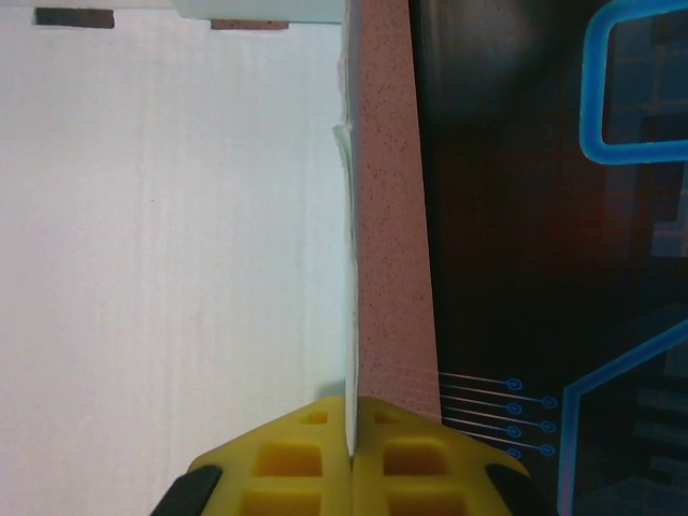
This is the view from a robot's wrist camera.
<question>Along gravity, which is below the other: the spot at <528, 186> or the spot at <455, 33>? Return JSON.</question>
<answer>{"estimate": "spot at <455, 33>"}</answer>
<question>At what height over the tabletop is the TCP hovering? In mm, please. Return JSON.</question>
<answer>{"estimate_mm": 99}</answer>
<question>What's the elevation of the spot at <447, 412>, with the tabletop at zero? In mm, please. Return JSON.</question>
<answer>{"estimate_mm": 0}</answer>
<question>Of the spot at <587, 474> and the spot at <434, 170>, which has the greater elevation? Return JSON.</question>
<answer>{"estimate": "spot at <587, 474>"}</answer>
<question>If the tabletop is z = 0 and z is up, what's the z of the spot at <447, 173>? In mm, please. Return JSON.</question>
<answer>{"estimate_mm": 17}</answer>
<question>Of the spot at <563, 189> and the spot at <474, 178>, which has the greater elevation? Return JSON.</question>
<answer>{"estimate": "spot at <563, 189>"}</answer>
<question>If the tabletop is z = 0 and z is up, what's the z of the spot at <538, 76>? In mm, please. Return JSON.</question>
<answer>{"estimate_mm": 105}</answer>
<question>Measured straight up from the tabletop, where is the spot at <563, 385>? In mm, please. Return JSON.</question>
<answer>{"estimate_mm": 138}</answer>
